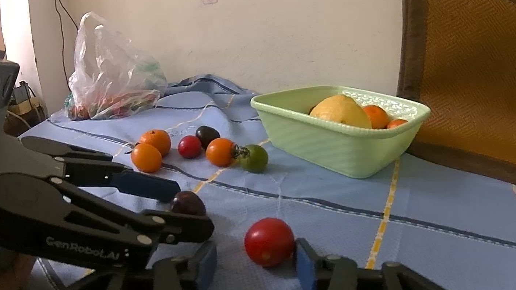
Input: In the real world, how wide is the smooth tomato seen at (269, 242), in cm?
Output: 3 cm
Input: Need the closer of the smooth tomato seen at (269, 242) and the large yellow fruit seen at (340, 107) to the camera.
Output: the smooth tomato
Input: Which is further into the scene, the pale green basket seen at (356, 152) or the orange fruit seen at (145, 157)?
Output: the orange fruit
